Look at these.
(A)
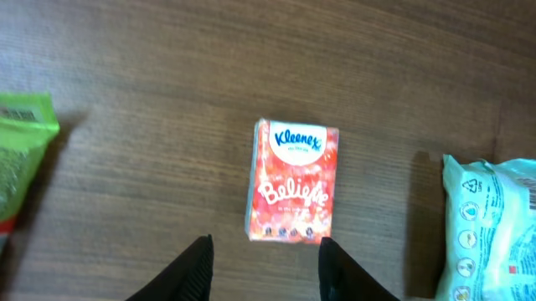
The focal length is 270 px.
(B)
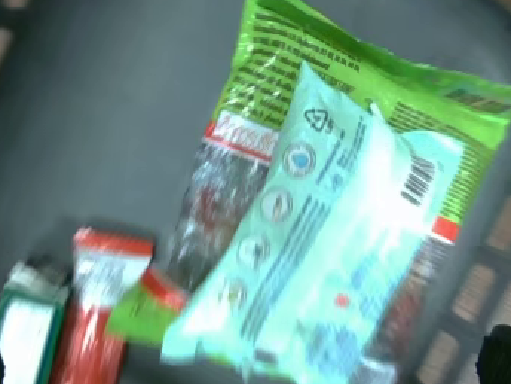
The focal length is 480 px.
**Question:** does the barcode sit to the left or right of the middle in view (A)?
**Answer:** Right

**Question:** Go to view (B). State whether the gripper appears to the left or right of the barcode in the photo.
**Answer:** Left

